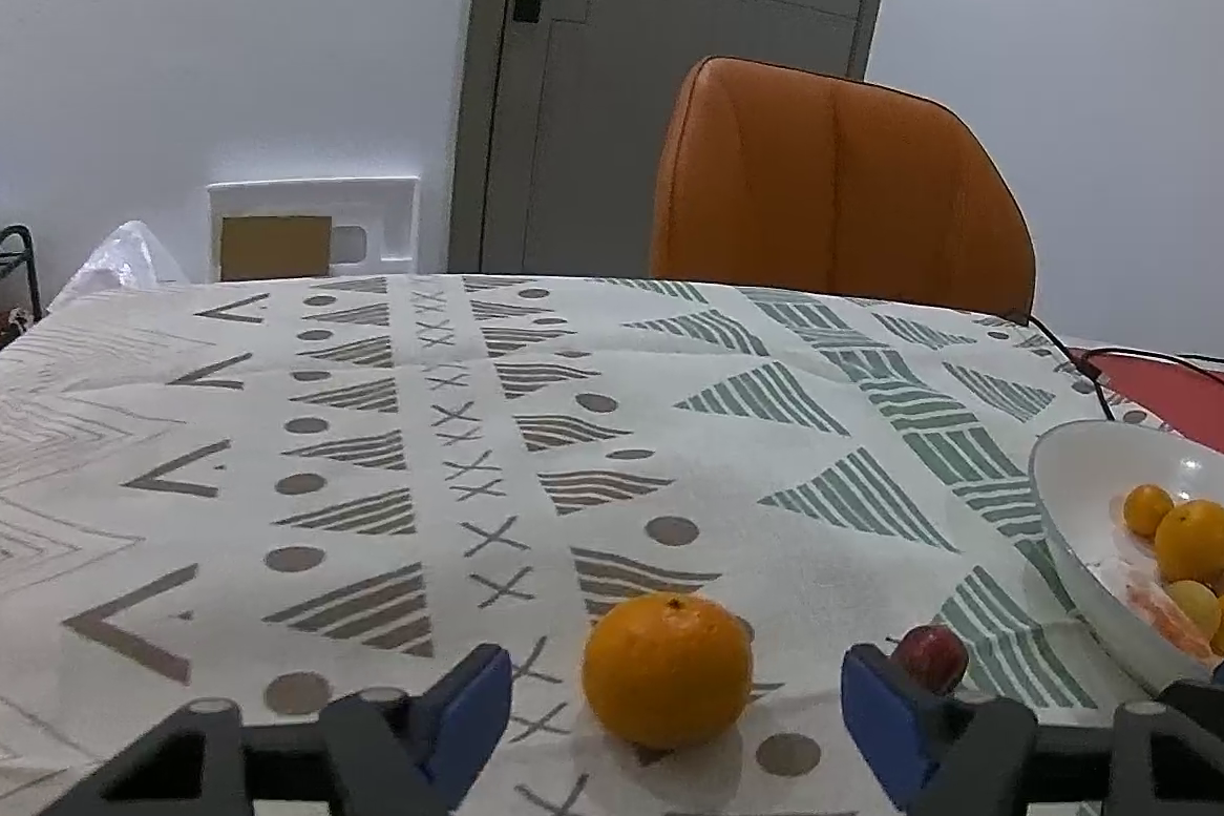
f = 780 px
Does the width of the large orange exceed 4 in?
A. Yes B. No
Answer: B.
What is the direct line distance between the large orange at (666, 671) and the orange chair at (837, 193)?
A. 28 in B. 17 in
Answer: A.
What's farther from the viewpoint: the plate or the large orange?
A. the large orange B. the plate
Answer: B.
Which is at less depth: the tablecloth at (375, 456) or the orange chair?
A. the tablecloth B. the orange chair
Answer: A.
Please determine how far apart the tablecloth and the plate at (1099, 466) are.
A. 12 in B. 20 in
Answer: A.
